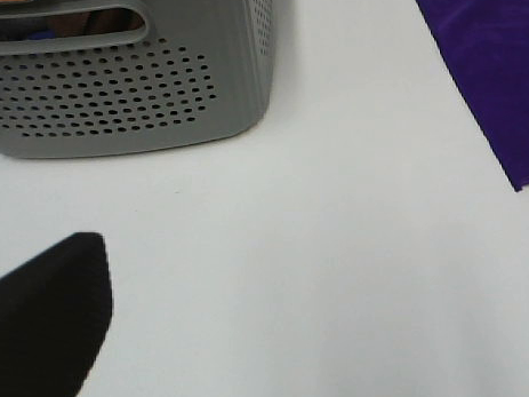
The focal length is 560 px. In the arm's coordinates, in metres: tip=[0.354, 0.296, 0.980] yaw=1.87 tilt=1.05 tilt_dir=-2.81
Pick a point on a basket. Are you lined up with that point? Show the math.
Basket: pixel (133, 79)
Where the gripper would land if lowered vertically: below the image
Error right in the image ≈ -0.145 m
Error up in the image ≈ 0.218 m
Image right, in the arm's axes = (cos(yaw), sin(yaw)) = (cos(1.87), sin(1.87)) = (-0.295, 0.956)
Image up, in the arm's axes = (-sin(yaw), cos(yaw)) = (-0.956, -0.295)
Move = error right × image right + error up × image up = -0.145 × (-0.295, 0.956) + 0.218 × (-0.956, -0.295) = (-0.166, -0.203) m
New position = tip + move = (0.354, 0.296) + (-0.166, -0.203) = (0.188, 0.093) m
Length of the move = √((-0.166)² + (-0.203)²) = 0.262 m
Lined up (within 0.02 m)? 0.262 ≥ 0.02, so no
